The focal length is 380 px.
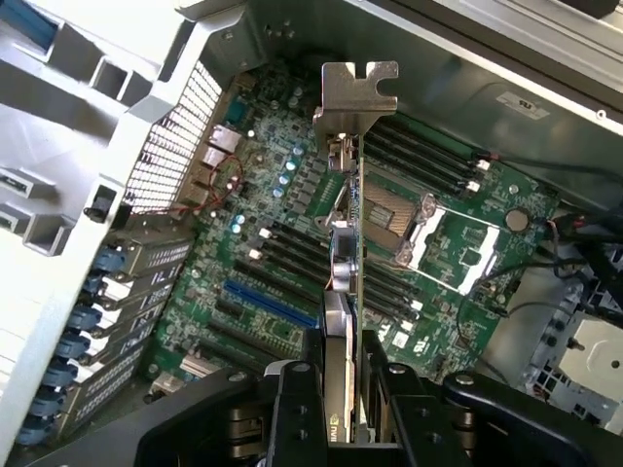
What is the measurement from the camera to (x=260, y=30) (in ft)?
0.806

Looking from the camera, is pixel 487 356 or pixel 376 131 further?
pixel 487 356

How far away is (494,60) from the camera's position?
19.2cm

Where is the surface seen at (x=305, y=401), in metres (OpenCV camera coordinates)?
(-0.001, 0.038, 0.090)

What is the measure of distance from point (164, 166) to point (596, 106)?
257mm

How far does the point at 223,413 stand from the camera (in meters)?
0.094

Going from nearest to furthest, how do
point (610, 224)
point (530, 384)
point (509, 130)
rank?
point (509, 130) < point (610, 224) < point (530, 384)

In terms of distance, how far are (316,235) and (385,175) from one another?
83 mm

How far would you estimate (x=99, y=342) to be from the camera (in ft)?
0.842

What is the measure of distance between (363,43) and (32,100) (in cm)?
26.3

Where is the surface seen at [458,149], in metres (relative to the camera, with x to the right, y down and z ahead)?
(0.132, -0.079, 0.342)

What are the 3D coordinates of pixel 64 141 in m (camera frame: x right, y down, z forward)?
(-0.235, -0.092, 0.363)

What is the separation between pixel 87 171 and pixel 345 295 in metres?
0.319

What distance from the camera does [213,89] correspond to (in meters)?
0.290

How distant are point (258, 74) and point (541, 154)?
0.786 feet

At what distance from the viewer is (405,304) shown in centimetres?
34.7

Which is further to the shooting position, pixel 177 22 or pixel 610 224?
pixel 610 224

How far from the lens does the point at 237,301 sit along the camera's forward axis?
1.163ft

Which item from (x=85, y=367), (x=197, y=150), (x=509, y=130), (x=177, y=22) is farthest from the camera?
(x=197, y=150)

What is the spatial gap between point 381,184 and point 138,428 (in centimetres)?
29.8

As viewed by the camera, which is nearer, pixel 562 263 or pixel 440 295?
pixel 562 263

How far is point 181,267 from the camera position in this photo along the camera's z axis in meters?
0.349

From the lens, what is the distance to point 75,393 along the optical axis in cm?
24.8
